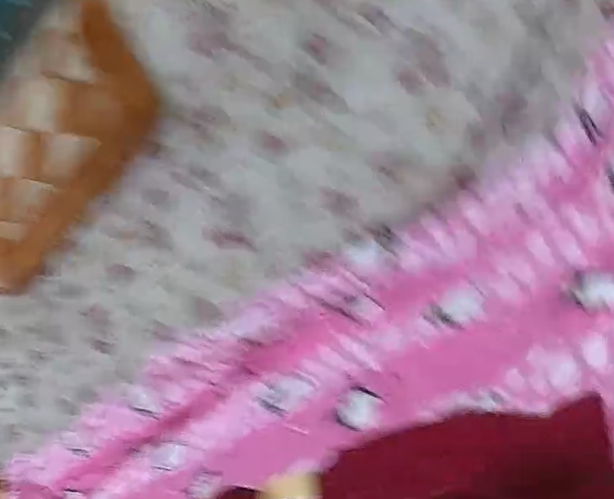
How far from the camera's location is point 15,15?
0.62 meters

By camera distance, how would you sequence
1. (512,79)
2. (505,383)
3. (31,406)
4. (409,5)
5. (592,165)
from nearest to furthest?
(505,383) < (592,165) < (512,79) < (409,5) < (31,406)

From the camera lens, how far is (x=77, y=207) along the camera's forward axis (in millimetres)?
621

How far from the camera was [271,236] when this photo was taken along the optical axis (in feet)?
1.72

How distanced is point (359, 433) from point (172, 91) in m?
0.42

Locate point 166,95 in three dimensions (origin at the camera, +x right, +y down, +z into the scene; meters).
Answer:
(-0.155, -0.181, 0.554)

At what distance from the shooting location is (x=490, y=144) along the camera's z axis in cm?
42.0

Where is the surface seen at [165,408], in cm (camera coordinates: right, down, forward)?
(-16.4, 17.6, 55.3)

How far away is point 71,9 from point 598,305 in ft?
2.17

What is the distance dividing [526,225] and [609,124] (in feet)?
0.36

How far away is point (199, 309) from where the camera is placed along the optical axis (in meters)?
0.56

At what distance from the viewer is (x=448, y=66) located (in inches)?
17.58

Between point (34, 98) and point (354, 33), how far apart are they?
417 mm

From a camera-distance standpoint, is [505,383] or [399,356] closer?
[505,383]

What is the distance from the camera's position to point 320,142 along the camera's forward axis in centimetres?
50.8

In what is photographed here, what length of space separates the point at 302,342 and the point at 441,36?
0.33 m

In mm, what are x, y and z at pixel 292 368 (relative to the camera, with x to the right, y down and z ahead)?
(-14, 113, 480)

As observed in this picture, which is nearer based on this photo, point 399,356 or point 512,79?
point 399,356

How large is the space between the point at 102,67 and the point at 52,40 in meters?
0.11

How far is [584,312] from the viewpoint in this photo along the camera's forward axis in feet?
0.86

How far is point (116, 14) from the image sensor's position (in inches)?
21.57

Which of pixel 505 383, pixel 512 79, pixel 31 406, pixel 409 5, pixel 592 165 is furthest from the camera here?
pixel 31 406

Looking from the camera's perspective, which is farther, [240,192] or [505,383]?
[240,192]
